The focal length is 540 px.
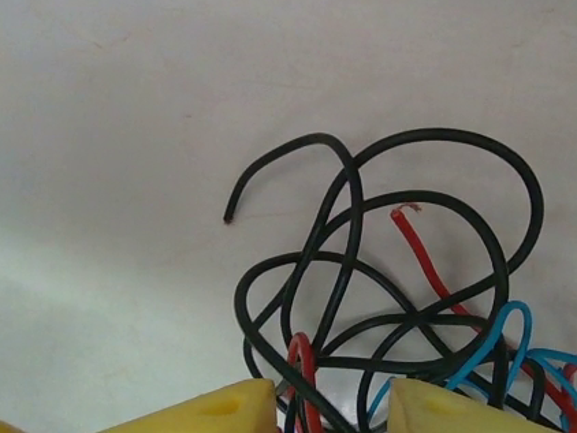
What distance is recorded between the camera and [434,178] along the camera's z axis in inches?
6.52

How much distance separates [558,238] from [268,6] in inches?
4.75

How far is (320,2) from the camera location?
6.94 inches

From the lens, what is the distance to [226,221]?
0.199 metres

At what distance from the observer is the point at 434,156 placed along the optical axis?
165 millimetres

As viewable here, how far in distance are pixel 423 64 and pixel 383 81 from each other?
0.013 m

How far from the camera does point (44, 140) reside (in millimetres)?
235

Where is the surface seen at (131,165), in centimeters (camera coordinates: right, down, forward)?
(-6.1, -2.0, 21.7)

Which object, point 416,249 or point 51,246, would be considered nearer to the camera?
point 416,249

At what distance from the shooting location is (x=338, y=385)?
7.36 inches

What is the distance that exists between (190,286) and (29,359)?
0.099m

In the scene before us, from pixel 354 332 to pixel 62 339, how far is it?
13.8 centimetres

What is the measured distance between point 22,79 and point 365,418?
0.198 meters

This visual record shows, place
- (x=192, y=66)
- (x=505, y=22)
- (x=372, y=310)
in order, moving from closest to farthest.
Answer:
(x=505, y=22) → (x=372, y=310) → (x=192, y=66)

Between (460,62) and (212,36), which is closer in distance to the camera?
(460,62)

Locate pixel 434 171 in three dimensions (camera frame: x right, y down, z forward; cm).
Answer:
(4.6, -1.4, 16.5)

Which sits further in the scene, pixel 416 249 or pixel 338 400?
pixel 338 400

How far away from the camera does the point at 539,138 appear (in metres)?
0.151

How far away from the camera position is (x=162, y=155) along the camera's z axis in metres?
0.210

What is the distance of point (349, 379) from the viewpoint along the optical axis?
18.5 centimetres

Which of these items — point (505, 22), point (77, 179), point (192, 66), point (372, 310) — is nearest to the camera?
point (505, 22)

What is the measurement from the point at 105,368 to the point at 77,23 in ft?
0.468

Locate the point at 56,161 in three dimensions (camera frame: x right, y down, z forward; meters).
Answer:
(-0.098, -0.023, 0.233)
